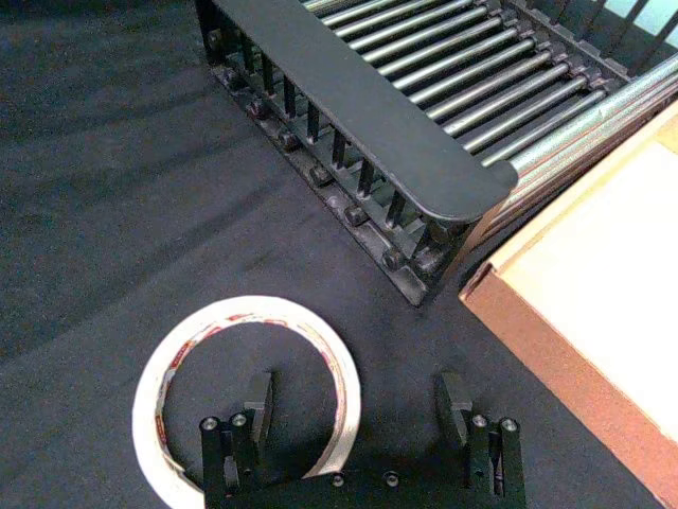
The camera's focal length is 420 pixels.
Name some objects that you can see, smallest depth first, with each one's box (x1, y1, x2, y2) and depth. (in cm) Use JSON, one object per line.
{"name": "black roller conveyor", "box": [196, 0, 630, 305], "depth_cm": 14.8}
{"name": "white tape roll", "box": [132, 296, 360, 509], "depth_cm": 15.7}
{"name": "cardboard box", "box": [460, 103, 678, 509], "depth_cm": 21.7}

